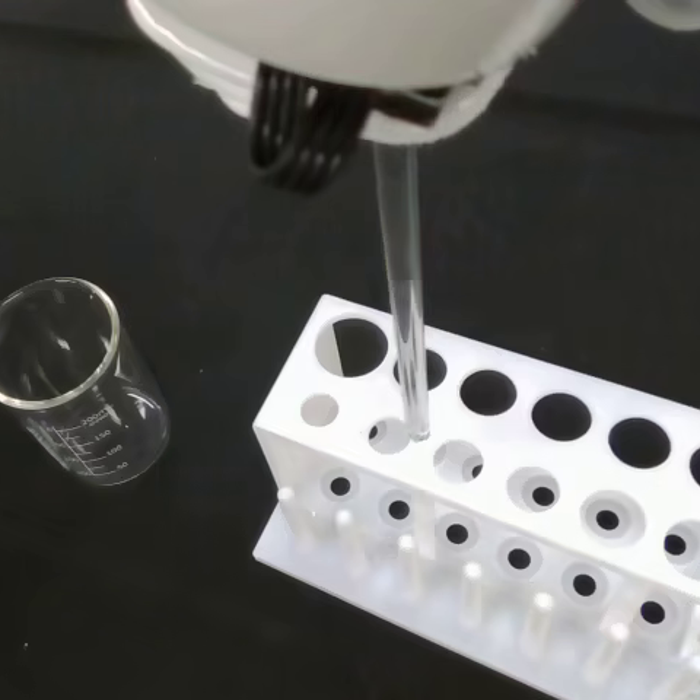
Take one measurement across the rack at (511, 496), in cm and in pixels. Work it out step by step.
Actual span ~ 13.4 cm
Edges: (455, 651), (545, 363)
Span in the image = sqrt((545 - 455)**2 + (651 - 363)**2) = 302 px
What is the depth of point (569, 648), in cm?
38.2
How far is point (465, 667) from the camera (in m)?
0.391
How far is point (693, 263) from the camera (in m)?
0.474
